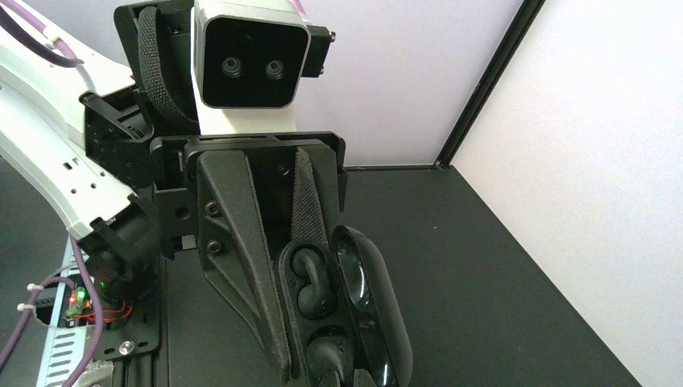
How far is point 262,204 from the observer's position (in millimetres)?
165

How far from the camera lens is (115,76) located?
27.5 cm

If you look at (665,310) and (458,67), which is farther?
(458,67)

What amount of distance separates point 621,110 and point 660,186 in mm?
143

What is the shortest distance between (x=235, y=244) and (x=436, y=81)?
2.511 ft

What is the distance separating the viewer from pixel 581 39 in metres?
0.66

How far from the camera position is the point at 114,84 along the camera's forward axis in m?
0.27

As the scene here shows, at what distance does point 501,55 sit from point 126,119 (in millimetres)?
800

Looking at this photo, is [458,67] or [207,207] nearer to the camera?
[207,207]

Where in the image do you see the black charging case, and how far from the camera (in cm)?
(374, 310), 11.8 cm

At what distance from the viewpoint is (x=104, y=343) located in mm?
408

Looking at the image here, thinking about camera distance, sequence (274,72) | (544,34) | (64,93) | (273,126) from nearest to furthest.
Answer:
(274,72) → (273,126) → (64,93) → (544,34)

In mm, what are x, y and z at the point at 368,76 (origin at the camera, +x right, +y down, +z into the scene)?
(64, -246, 728)

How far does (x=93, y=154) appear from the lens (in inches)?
10.65

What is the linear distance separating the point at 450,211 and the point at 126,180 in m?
0.68

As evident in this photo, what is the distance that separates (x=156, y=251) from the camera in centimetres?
40.0

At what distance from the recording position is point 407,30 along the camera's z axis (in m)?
0.69

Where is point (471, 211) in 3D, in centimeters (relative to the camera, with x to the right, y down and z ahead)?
(31.6, 4.0, 82.1)
